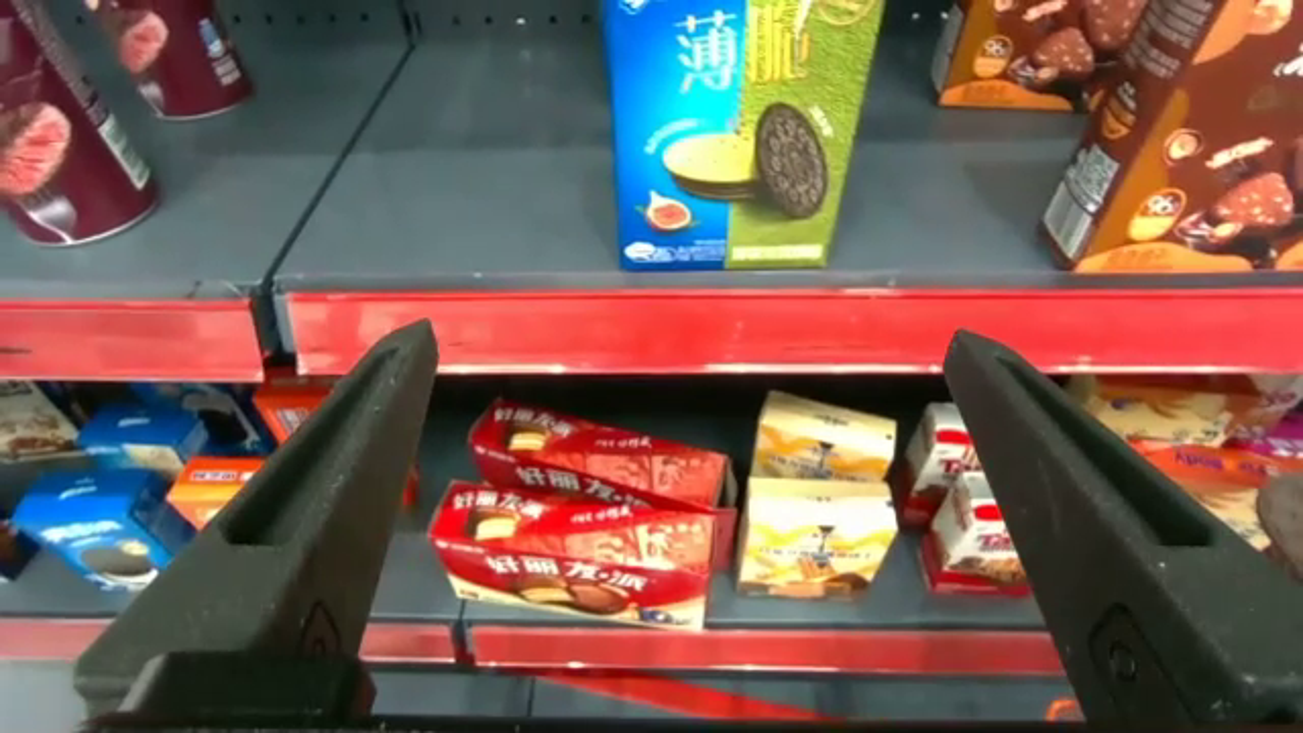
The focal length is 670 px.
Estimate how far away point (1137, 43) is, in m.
0.252
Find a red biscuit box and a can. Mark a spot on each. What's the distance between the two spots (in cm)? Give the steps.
Red biscuit box: at (558, 552), depth ≈ 54.1 cm
Can: at (78, 186), depth ≈ 32.2 cm
Offset across the image ≈ 31.5 cm
Depth offset = 54.1 − 32.2 = 21.9 cm
Straight-line distance = √(offset across the image² + depth offset²) = √(31.5² + 21.9²) = 38.4 cm
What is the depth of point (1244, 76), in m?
0.237
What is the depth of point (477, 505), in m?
0.562
